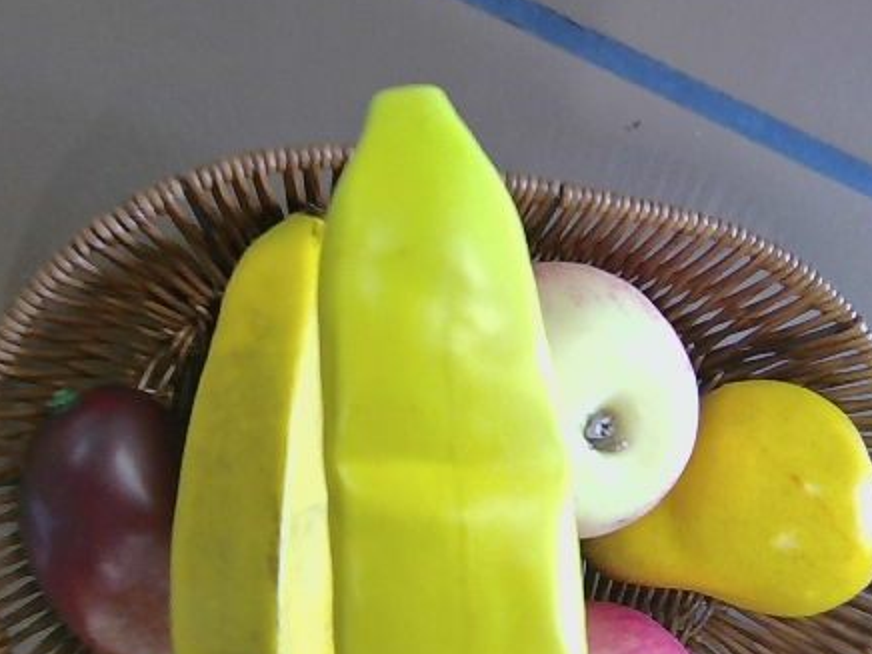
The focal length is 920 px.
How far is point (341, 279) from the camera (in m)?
0.123
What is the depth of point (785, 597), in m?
0.274
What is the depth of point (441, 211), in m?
0.121
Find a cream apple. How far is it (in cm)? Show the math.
Pixel: (623, 377)
Endpoints: (605, 273), (646, 511)
Span in the image = √((646 - 605)² + (511 - 273)²) = 242 px
Physical span ≈ 6.8 cm
Distance from the camera = focal length · physical span / span in the image = 920 · 6.8 / 242 = 25.9 cm
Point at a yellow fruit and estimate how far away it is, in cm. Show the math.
Pixel: (769, 525)
Endpoints: (722, 599), (774, 381)
Span in the image = √((774 - 722)² + (599 - 381)²) = 224 px
Physical span ≈ 6.9 cm
Distance from the camera = focal length · physical span / span in the image = 920 · 6.9 / 224 = 28.3 cm
